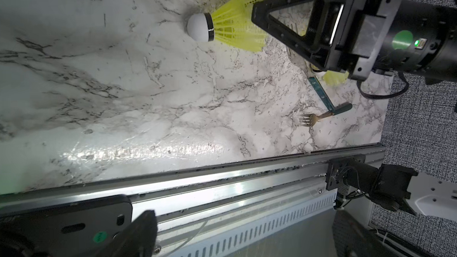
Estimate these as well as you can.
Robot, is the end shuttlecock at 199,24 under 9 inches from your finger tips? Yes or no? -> yes
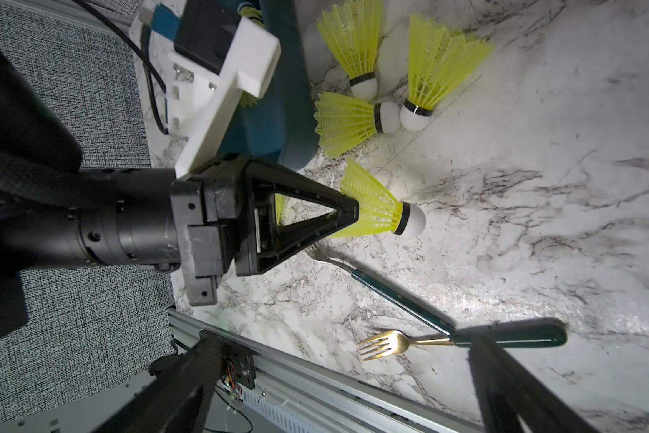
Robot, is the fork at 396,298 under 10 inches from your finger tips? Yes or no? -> yes
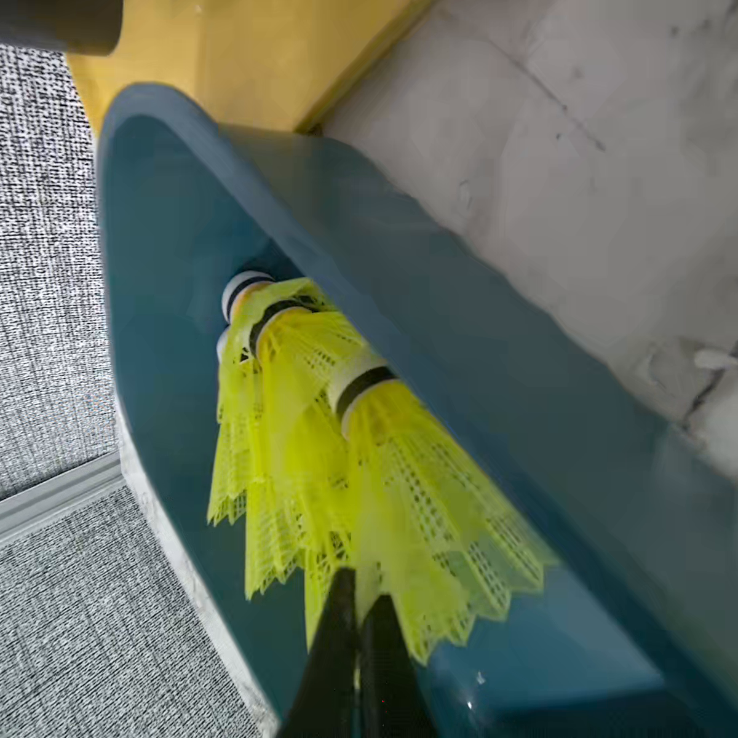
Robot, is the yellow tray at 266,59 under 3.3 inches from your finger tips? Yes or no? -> no
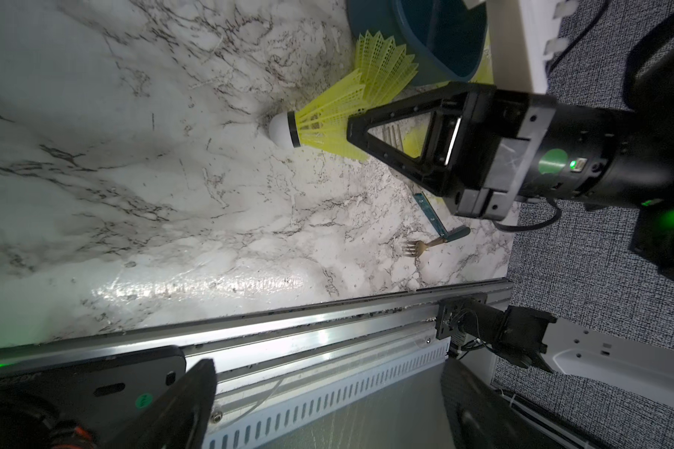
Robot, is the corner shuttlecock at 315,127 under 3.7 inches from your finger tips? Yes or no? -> no
